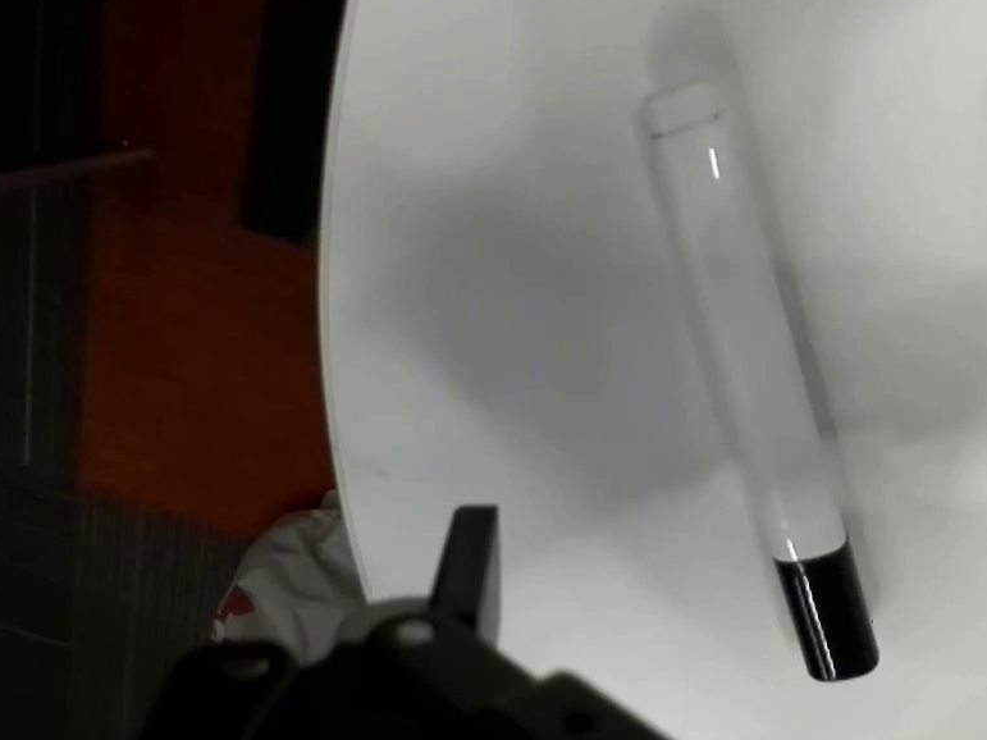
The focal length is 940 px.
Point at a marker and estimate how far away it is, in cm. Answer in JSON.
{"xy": [734, 300], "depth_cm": 19.6}
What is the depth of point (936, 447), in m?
0.215
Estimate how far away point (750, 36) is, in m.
0.184
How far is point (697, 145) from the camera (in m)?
0.178
